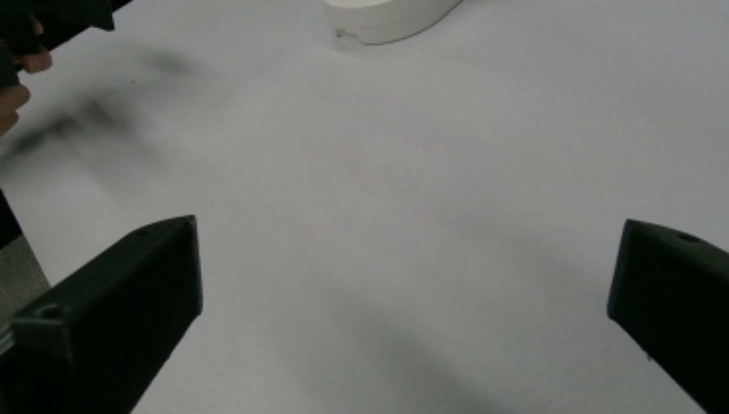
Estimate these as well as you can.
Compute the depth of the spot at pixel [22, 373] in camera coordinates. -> 2.2 in.
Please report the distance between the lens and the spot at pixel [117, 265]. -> 2.8 in.
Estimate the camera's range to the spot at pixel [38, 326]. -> 2.2 in.
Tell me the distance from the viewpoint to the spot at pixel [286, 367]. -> 7.0 in.
